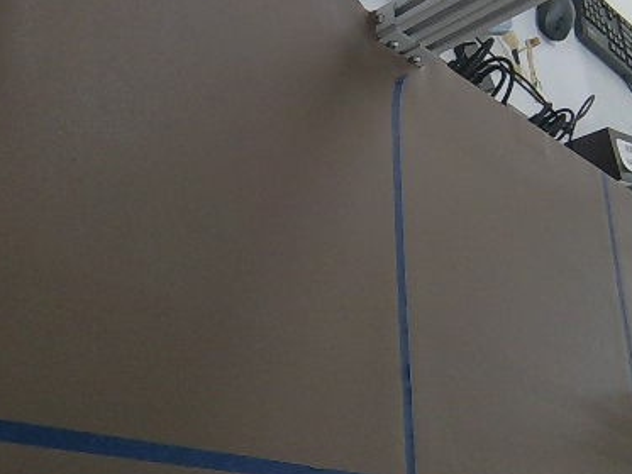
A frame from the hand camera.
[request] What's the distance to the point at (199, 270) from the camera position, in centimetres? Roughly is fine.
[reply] 49
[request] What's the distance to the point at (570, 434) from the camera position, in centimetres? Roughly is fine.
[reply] 75
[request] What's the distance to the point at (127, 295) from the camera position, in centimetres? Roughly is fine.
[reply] 45
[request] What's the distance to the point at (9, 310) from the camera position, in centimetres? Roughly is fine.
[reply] 39
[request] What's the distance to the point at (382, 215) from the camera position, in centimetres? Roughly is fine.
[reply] 64
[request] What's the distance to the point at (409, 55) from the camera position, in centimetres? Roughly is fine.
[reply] 71
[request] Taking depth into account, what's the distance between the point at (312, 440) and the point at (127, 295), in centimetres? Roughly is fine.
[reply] 16
